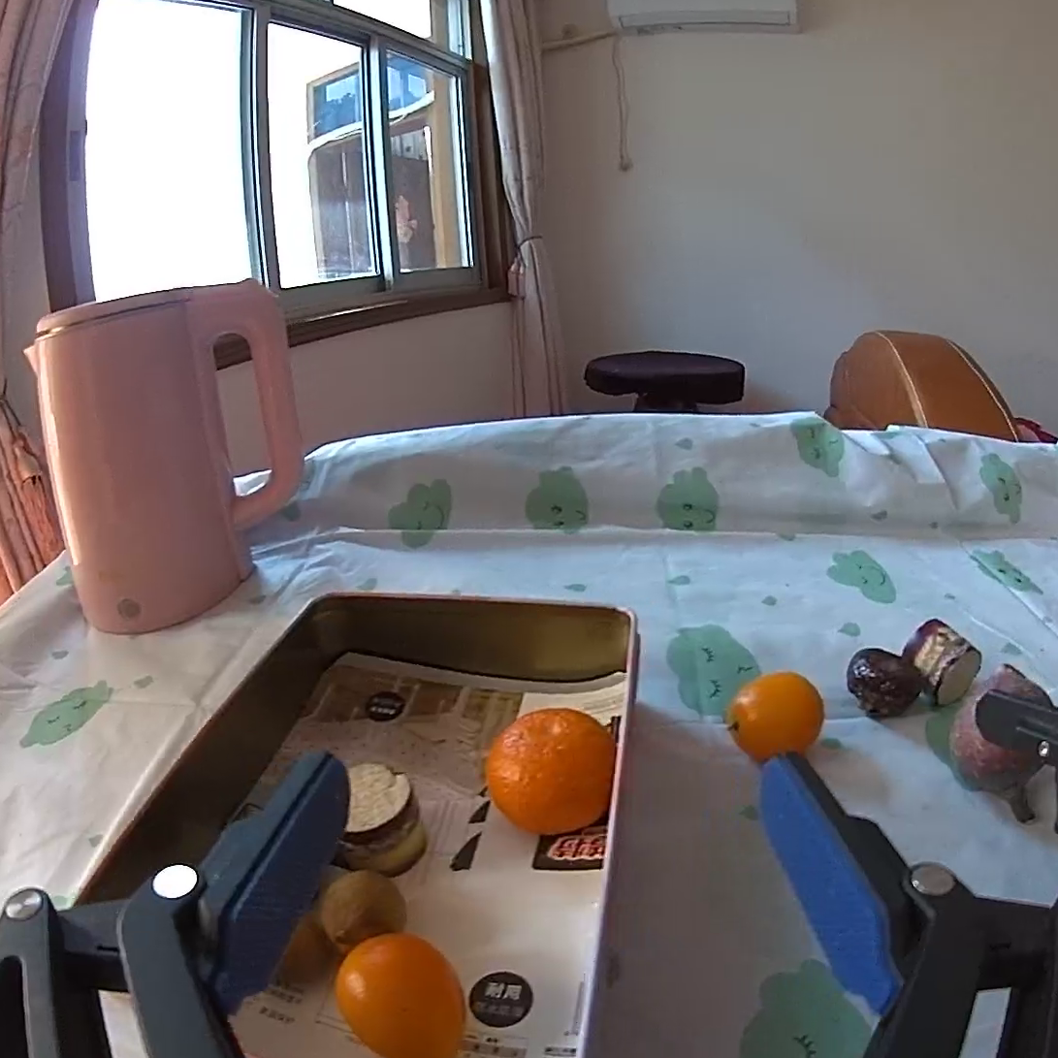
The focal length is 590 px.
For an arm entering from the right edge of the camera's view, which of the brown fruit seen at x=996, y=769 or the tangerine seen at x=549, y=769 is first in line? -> The brown fruit.
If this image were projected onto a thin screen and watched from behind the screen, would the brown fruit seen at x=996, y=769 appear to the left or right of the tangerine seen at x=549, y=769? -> Left.
